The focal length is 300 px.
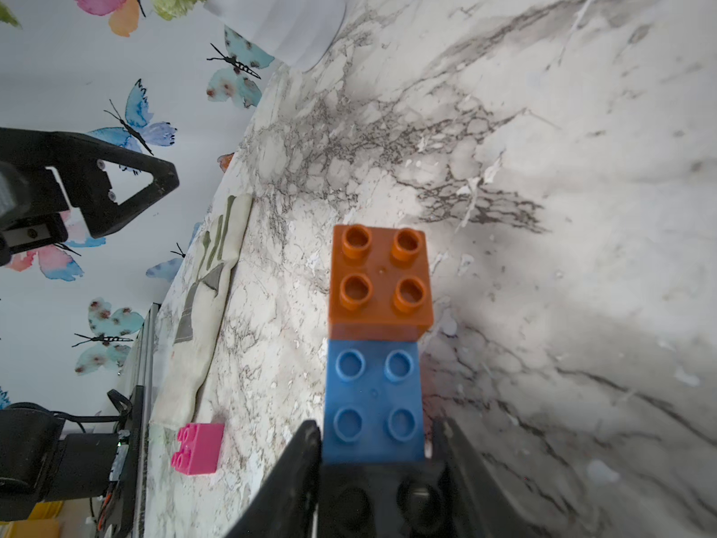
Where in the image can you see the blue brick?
(373, 405)

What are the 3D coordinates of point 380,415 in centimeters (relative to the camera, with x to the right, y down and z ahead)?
(0.6, 3.3, 7.4)

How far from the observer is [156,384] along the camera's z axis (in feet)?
1.43

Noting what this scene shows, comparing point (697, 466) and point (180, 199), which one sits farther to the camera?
point (180, 199)

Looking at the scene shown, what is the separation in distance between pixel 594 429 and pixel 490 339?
0.04 m

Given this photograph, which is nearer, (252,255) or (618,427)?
(618,427)

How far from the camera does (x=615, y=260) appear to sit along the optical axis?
0.09 m

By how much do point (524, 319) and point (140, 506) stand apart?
413 mm

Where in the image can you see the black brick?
(380, 503)

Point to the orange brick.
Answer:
(380, 279)

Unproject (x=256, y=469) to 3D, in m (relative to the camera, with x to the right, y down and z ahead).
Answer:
(-0.064, 0.118, 0.194)

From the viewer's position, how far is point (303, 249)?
24.1cm

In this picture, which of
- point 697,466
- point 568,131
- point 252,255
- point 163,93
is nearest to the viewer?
point 697,466

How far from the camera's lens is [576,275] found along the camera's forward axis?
0.10 m

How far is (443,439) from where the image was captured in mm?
85

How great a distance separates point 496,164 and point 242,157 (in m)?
0.44

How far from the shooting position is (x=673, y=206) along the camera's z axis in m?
0.08

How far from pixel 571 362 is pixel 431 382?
0.05m

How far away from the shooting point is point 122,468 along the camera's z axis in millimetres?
365

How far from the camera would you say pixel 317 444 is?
88mm
